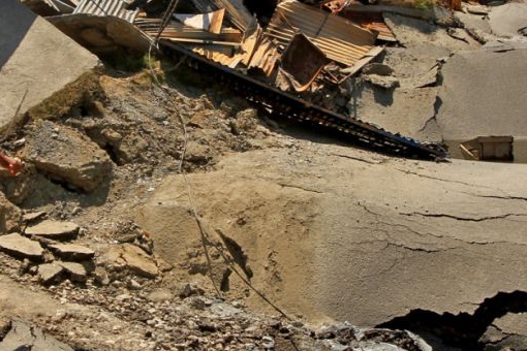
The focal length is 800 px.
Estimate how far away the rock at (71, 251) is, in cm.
548.0
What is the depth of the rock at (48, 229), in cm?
574.6
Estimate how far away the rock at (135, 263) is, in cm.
561.5
